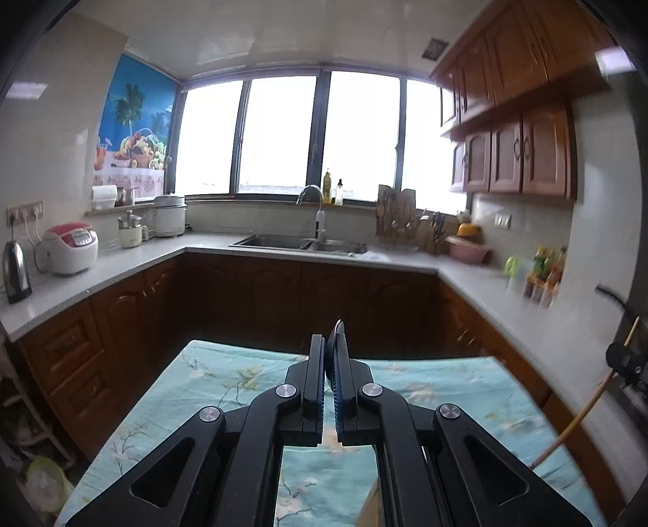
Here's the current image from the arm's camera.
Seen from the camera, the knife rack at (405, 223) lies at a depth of 5ft.
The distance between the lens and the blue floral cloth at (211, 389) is 1ft.
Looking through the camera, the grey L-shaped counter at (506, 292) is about 3ft away.
